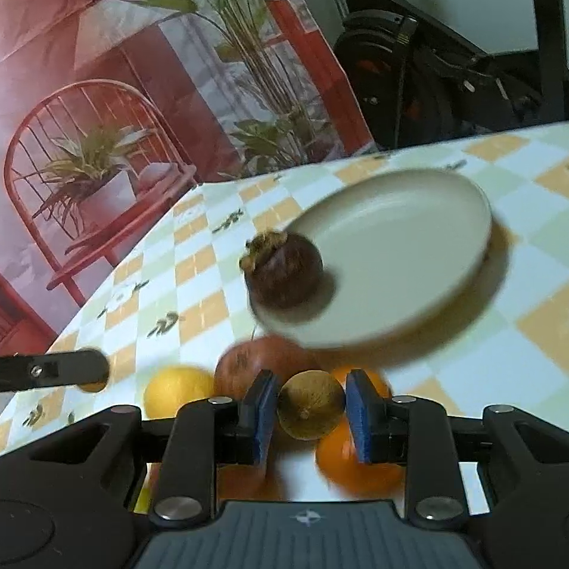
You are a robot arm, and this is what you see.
Q: Tell me how wide the mangosteen seen at column 286, row 269 is. Use mm. Digits only.
A: 56
Q: Given the yellow lemon seen at column 176, row 388 and the mangosteen seen at column 286, row 269, return the one closer to the camera.
A: yellow lemon
Q: Tell me how far into the scene the beige plate seen at column 407, row 242 sits, measured from the camera. Use mm. Digits only.
A: 328
